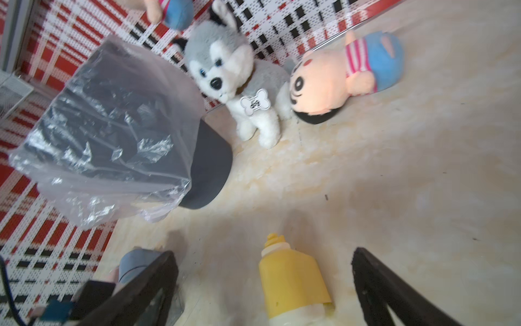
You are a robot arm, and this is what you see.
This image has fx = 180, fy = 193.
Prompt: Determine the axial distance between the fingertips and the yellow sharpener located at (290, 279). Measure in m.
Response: About 0.051 meters.

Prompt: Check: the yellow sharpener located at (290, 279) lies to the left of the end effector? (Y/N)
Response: N.

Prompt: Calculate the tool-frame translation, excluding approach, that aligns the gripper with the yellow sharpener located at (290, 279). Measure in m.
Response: 0.027 meters right, then 0.093 meters down.

